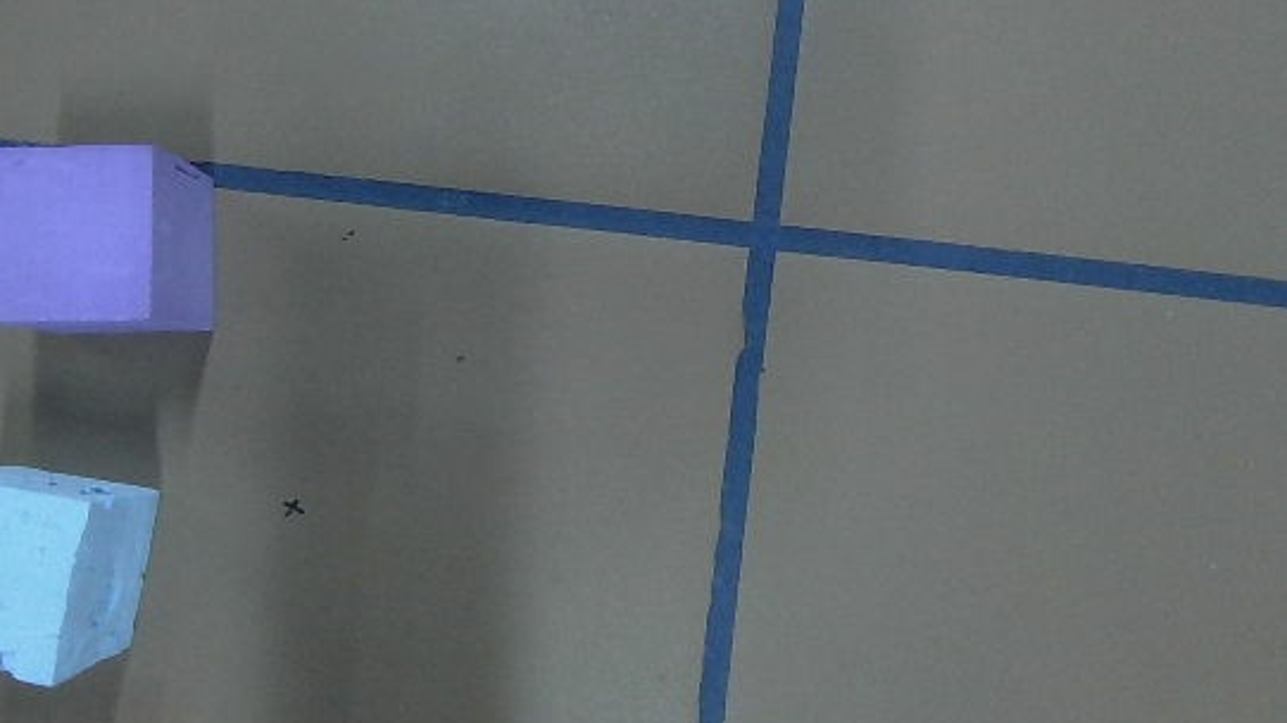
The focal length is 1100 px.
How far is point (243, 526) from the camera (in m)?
0.417
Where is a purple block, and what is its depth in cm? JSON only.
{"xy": [93, 231], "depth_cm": 36.6}
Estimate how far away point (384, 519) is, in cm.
41.5
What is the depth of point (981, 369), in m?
0.410
